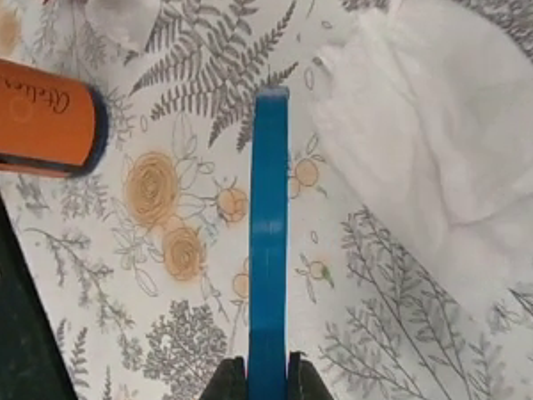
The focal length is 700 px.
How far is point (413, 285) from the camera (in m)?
0.277
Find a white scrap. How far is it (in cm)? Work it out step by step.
Position in the image: (464, 144)
Endpoints: (370, 210), (529, 60)
Apparent size = √((529 - 370)² + (210 - 60)²) = 219 px
True size ≈ 8.1 cm
Distance from the camera = focal length · true size / apparent size = 700 · 8.1 / 219 = 25.9 cm
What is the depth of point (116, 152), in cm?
38.2
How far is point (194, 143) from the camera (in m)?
0.347
